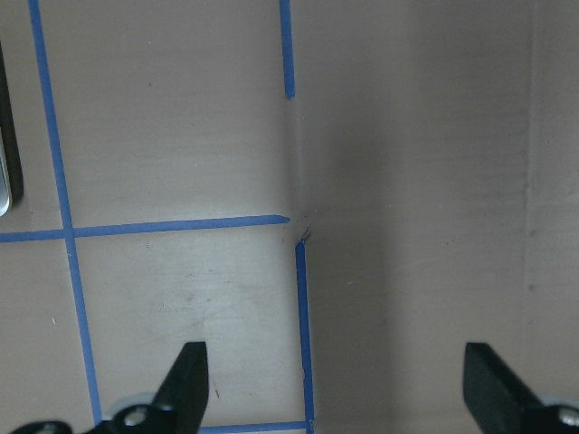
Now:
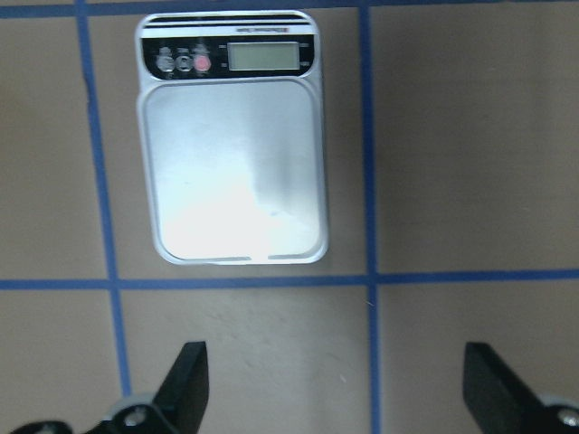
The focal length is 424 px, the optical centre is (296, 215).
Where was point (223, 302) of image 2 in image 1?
out of view
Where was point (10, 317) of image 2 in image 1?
out of view
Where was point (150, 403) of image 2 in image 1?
on the gripper
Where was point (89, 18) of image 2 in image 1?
out of view
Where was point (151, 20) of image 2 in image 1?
out of view
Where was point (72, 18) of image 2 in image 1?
out of view
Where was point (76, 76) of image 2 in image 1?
out of view
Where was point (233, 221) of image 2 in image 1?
out of view
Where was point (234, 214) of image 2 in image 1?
out of view
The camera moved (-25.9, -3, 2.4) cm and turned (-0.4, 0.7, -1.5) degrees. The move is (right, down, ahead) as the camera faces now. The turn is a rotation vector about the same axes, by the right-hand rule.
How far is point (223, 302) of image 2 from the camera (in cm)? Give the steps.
Same point in image 1: out of view, so can't triangulate
Depth by eye ≈ 40.7 cm
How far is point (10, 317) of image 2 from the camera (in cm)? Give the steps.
Same point in image 1: out of view, so can't triangulate
Depth by eye ≈ 40.7 cm
